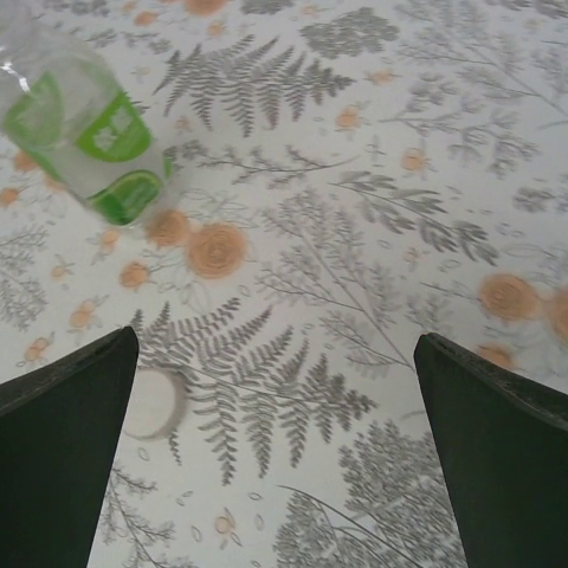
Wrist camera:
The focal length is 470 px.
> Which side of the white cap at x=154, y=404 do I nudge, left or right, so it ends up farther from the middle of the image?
right
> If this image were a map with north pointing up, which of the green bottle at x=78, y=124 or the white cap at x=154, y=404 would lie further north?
the green bottle
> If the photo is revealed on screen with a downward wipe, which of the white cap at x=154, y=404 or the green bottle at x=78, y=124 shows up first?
the green bottle
